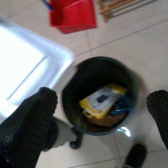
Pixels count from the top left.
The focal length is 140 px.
Prompt: Estimate depth: the yellow packet at (100, 101). Report lengths in centimeters.
Response: 60.7

Prompt: What distance is the surface at (112, 21) from the camera at? Report lengths in centimeters.
Response: 76.3

Prompt: Let me check the distance from the surface at (99, 23) to the yellow packet at (100, 101). Report lengths in centimeters.
Response: 46.2

Prompt: Pick the farther one: the surface at (146, 151) or the surface at (58, 136).
Response: surface at (146, 151)

Prompt: What's the range from the camera to the surface at (53, 10)? Report lengths in centimeters.
Response: 82.6

